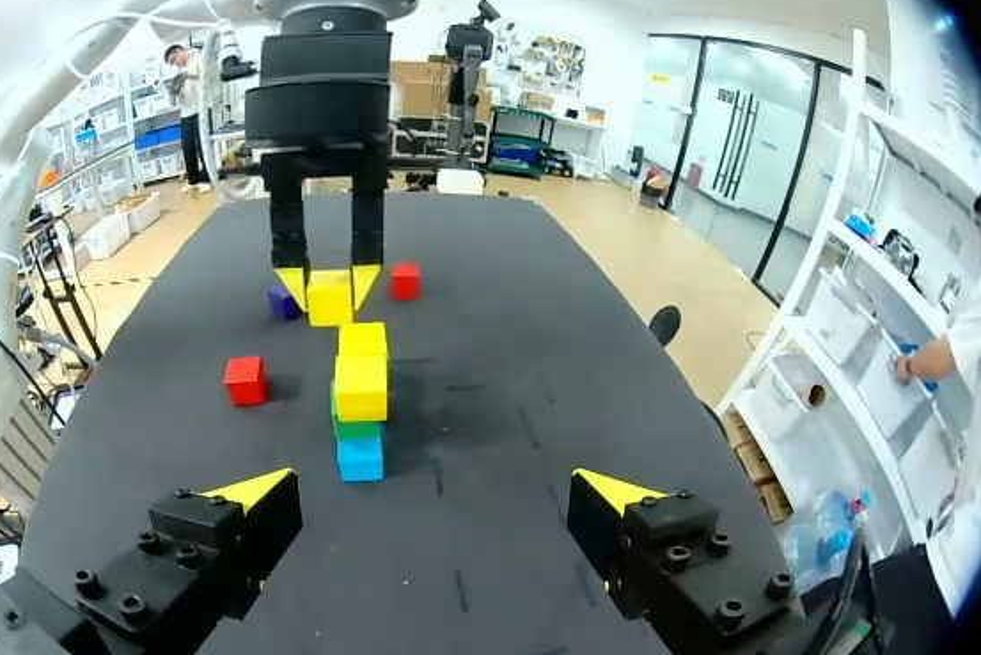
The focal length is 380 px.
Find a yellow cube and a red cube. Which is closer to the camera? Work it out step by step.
Yellow cube: at (332, 286), depth ≈ 23.9 cm
Red cube: at (245, 378), depth ≈ 27.5 cm
Depths: 23.9 < 27.5
Closer: yellow cube
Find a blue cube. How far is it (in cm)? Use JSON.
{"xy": [359, 455], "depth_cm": 24.0}
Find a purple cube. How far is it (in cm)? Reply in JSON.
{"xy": [284, 307], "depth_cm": 37.1}
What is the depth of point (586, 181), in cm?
397.7
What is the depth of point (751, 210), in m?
2.59
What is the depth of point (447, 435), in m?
0.29
